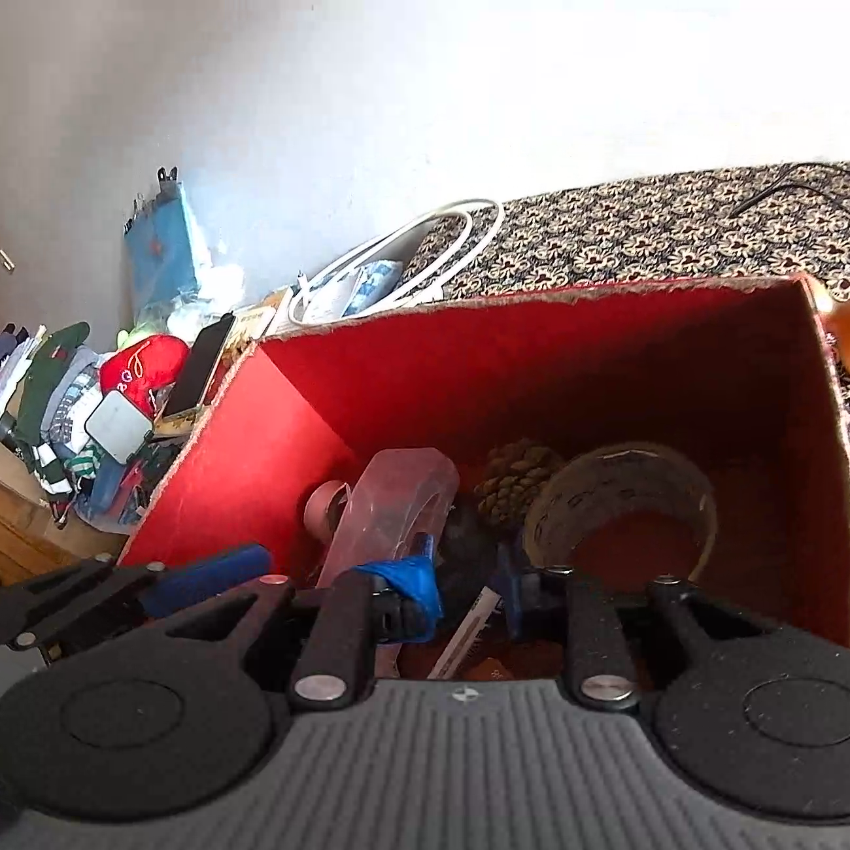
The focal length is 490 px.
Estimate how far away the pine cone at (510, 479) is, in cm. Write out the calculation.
Real size ≈ 4.8 cm
Edges: (483, 519), (537, 443)
Apparent size = √((537 − 483)² + (519 − 443)²) = 93 px
Distance from the camera = focal length × real size / apparent size = 490 × 4.8 / 93 = 25.3 cm
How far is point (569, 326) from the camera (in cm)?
19.9
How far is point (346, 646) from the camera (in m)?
0.06
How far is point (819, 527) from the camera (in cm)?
12.6
